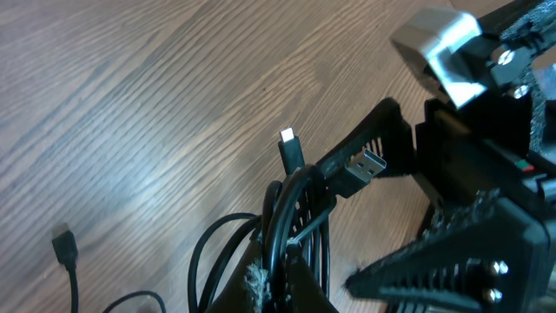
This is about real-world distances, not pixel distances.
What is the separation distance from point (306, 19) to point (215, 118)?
9.46 inches

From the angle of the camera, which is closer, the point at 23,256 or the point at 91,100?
the point at 23,256

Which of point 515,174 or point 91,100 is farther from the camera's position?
point 91,100

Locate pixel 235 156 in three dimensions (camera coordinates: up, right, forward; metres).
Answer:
(0.000, -0.053, 0.347)

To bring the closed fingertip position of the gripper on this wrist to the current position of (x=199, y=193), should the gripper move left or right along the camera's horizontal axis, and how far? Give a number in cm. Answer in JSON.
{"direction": "left", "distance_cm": 8.8}

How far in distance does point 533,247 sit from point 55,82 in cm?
36.7

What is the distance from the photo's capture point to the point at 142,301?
0.269m

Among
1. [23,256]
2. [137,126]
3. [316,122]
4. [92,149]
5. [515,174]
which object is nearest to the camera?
[515,174]

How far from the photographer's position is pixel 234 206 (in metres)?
0.334

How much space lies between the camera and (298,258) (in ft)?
0.261

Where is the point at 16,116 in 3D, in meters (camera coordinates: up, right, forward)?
(0.036, -0.235, 0.251)

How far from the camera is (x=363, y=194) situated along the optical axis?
1.440 feet

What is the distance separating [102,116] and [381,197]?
0.400 m

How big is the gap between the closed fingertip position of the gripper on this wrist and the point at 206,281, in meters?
0.241

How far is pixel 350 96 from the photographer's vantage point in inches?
18.44

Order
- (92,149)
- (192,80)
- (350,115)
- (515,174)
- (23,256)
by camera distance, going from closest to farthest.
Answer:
(515,174) → (23,256) → (92,149) → (192,80) → (350,115)

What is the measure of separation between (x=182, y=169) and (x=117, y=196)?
6.8 centimetres

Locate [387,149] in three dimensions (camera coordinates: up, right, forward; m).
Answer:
(0.005, 0.082, 0.212)

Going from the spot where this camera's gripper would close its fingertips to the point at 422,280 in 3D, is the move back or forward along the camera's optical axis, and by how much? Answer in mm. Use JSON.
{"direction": "forward", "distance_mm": 35}

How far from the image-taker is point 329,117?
435 mm

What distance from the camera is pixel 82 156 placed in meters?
0.269

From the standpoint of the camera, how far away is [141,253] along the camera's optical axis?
10.89 inches

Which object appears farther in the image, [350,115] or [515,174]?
[350,115]

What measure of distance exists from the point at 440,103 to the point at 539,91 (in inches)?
2.38

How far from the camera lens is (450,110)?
17.6 cm

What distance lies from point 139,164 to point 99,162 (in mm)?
36

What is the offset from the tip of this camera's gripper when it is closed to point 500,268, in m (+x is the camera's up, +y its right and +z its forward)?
(-0.013, 0.094, 0.022)
